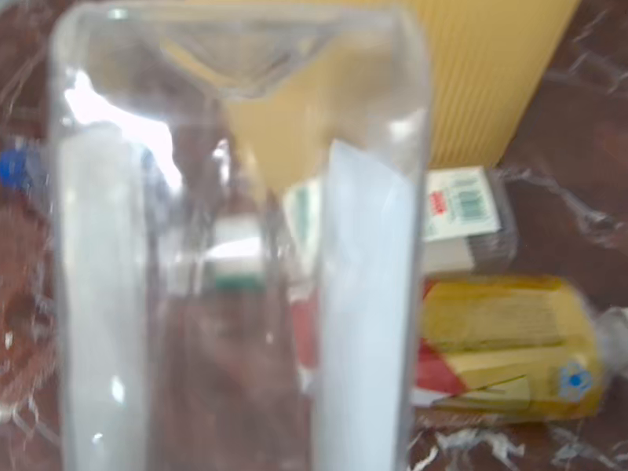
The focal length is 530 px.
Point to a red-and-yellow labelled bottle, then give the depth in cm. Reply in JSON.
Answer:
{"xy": [514, 345], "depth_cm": 27.5}

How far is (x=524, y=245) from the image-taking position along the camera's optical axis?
374mm

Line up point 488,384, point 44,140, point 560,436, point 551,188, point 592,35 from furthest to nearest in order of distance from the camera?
point 592,35
point 44,140
point 551,188
point 560,436
point 488,384

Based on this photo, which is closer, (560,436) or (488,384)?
(488,384)

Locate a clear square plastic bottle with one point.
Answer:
(238, 272)

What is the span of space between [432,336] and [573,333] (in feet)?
0.207

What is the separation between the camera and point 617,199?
0.389 metres

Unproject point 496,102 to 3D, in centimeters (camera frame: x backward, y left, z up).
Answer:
(-32.3, -10.2, 7.4)

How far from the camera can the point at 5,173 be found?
0.378 meters

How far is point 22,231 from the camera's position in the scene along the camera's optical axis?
382mm

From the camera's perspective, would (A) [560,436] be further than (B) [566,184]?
No

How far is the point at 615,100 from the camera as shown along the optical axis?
0.431 metres

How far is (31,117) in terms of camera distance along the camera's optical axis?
0.440 meters

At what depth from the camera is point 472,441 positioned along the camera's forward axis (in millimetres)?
317

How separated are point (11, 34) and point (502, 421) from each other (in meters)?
0.540

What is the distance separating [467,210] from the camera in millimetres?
314

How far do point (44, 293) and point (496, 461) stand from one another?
0.293 m

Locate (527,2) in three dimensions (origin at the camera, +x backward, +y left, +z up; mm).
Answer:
(-258, -97, 103)
